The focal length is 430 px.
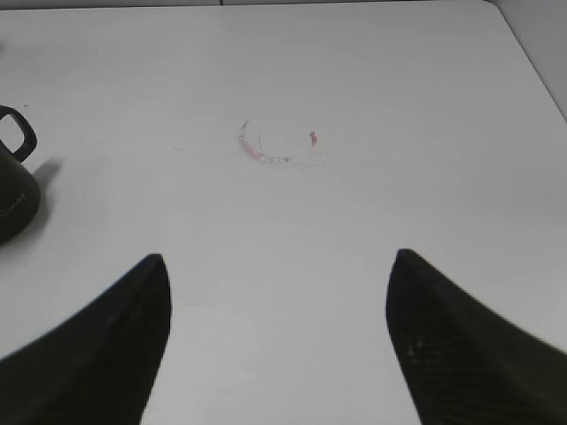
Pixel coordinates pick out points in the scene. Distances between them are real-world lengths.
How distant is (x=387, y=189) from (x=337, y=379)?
0.594ft

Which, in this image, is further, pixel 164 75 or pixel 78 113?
pixel 164 75

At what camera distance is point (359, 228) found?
1.260 feet

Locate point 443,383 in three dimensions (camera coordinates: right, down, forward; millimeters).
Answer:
(32, 38, 88)

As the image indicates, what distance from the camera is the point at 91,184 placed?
0.42 meters

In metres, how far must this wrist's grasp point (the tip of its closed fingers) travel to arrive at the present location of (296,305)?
0.23

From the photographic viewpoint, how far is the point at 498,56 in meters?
0.53

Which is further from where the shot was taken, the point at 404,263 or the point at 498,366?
the point at 404,263

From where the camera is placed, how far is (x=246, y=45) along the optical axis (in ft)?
1.84

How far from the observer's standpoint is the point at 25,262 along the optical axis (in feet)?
1.22

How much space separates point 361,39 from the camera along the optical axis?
0.56 m

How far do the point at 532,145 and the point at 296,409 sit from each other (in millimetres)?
343

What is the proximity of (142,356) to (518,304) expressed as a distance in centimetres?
32.4

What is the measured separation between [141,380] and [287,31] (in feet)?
1.80

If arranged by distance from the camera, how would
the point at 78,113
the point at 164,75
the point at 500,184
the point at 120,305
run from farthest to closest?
1. the point at 164,75
2. the point at 78,113
3. the point at 500,184
4. the point at 120,305

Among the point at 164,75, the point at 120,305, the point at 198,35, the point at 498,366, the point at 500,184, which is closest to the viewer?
the point at 498,366

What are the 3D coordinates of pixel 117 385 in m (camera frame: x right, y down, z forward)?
(-0.033, 0.037, 0.085)

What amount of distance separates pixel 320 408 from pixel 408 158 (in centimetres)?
24.8

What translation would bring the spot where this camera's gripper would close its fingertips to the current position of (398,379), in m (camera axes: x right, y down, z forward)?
(0.080, 0.103, 0.186)

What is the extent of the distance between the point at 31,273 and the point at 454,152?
40.2 centimetres

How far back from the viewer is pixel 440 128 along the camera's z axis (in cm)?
45.9

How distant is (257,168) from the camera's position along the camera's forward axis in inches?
16.94

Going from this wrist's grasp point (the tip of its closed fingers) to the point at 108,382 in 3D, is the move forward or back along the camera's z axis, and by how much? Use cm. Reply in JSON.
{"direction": "back", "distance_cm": 4.0}

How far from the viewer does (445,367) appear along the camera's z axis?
87mm

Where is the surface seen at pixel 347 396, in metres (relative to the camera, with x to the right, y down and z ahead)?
(0.043, 0.137, 0.301)

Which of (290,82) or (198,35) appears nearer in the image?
(290,82)

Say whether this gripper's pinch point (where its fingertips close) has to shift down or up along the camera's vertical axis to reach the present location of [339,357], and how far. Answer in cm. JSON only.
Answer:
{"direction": "down", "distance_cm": 9.1}
